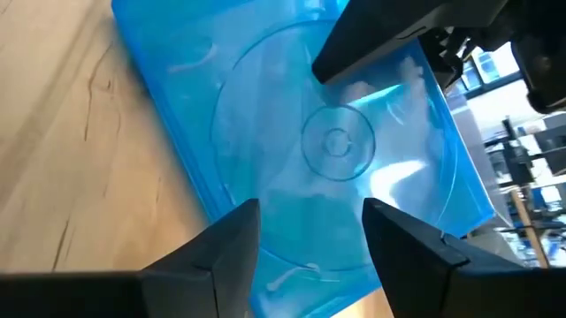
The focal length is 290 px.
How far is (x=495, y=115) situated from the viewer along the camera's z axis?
3.220 m

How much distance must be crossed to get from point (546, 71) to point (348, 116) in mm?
98

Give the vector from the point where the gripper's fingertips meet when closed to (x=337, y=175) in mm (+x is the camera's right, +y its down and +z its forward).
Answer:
(12, -12, 18)

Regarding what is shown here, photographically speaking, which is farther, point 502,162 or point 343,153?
point 502,162

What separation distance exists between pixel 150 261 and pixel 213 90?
0.242 ft

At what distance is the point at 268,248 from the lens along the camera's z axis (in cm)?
12.3

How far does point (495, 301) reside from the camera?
47mm

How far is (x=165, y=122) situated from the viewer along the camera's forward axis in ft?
0.410

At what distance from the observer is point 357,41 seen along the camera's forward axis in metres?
0.117

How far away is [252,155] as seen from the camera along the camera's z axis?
0.413 feet

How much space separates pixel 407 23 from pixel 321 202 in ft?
0.260

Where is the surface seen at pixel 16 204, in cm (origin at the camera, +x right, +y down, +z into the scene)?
(-8.1, 1.3, 8.5)

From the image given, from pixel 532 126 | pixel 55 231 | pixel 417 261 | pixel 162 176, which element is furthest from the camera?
pixel 532 126

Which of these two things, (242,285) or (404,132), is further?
(404,132)

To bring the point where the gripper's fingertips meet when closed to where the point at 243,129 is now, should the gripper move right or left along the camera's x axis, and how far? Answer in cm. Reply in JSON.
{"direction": "left", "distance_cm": 2.9}

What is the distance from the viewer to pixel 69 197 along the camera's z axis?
9.6cm

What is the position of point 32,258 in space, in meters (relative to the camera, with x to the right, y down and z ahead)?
(-0.075, 0.029, 0.084)

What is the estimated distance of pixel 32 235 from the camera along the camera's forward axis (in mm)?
86

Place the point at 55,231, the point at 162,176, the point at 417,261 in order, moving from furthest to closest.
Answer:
the point at 162,176, the point at 55,231, the point at 417,261

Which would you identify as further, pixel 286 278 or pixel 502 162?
pixel 502 162

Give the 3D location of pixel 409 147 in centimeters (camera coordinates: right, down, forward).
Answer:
(5.6, -0.6, 13.1)

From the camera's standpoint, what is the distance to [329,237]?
0.413ft

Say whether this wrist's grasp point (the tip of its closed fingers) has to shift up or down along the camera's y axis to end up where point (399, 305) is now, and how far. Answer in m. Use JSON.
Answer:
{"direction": "down", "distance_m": 0.022}

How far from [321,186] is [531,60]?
0.122m

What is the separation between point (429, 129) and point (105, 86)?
14.1 cm

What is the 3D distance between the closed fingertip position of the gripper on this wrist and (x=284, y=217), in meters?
0.020

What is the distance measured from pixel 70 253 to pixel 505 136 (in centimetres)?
376.7
